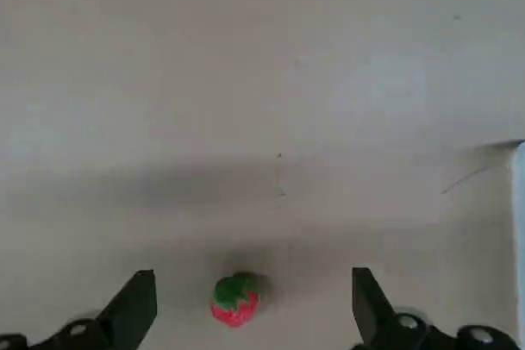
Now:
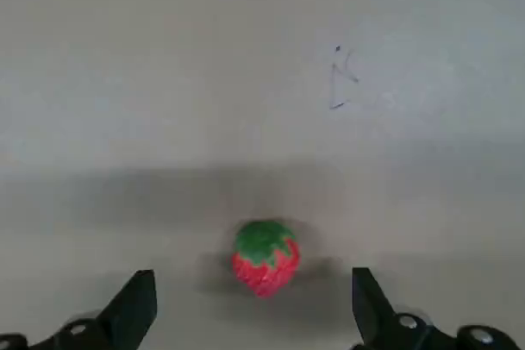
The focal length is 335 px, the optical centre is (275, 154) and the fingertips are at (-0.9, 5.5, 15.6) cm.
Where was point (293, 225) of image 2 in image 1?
[254, 278]
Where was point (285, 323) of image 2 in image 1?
[251, 346]
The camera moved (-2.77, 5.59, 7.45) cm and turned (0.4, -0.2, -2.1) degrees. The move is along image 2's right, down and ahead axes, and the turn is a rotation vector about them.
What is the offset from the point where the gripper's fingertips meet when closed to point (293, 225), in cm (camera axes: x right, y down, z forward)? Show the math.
Match in image 1: (254, 278)
Lens distortion: small
Corrected for the turn = (254, 278) rotated by (-0.4, 0.2, 2.1) degrees = (251, 280)
Shift in y = 280 - 225 = 55 px
Pixels from centre = 280 - 154 = 126 px
Depth = (focal length × move down - pixels from centre × move ahead) / shift = (335 × 5.59 - 126 × 7.45) / 55 = (1872.65 - 938.7) / 55 = 933.95 / 55 = 17.0 cm
Right of the camera = (x - centre x) × depth / focal length = (293 - 275) × 17.0 / 335 = 0.9 cm
Down from the camera = (y - centre y) × depth / focal length = (225 - 154) × 17.0 / 335 = 3.6 cm
Offset = (right, down, depth) - fingertips = (0.9, 3.6, 17.0) - (-0.9, 5.5, 15.6) = (1.8, -1.9, 1.4) cm
Between the fingers? no
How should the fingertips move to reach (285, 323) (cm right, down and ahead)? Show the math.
Match in image 1: (251, 346)
Lens distortion: small
Corrected for the turn = (251, 346) rotated by (-0.4, 0.2, 2.1) degrees = (245, 348)
Shift in x = 245 - 285 = -40 px
Pixels from centre = 245 - 275 = -30 px
Depth = (focal length × move right - pixels from centre × move ahead) / shift = (335 × (-2.77) - (-30) × 7.45) / (-40) = (-927.95 - (-223.5)) / (-40) = -704.45 / (-40) = 17.6 cm
Right of the camera = (x - centre x) × depth / focal length = (285 - 275) × 17.6 / 335 = 0.5 cm
Down from the camera = (y - centre y) × depth / focal length = (323 - 154) × 17.6 / 335 = 8.9 cm
Offset = (right, down, depth) - fingertips = (0.5, 8.9, 17.6) - (-0.9, 5.5, 15.6) = (1.4, 3.4, 2.0) cm
Between the fingers? no
